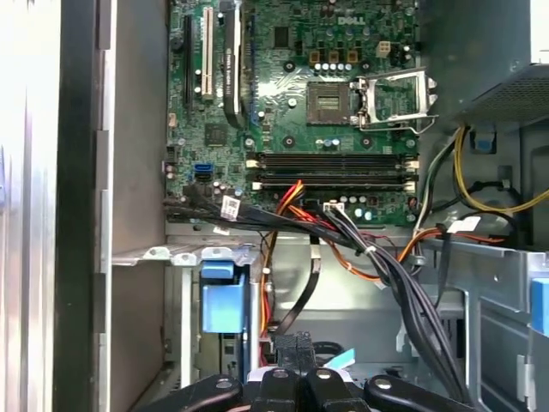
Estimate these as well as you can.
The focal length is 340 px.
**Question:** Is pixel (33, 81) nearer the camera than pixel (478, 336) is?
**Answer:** no

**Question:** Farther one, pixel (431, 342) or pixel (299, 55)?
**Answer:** pixel (299, 55)

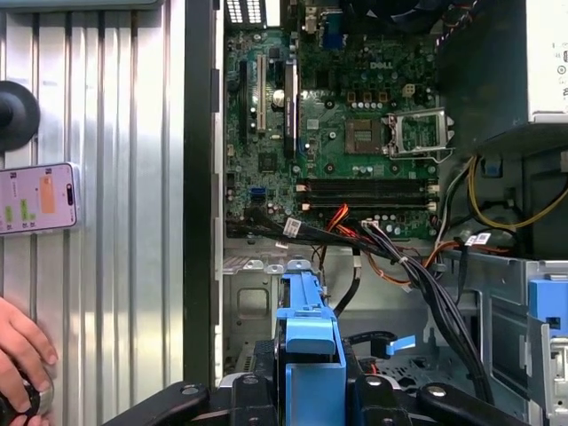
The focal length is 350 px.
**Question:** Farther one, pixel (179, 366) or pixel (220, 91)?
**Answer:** pixel (179, 366)

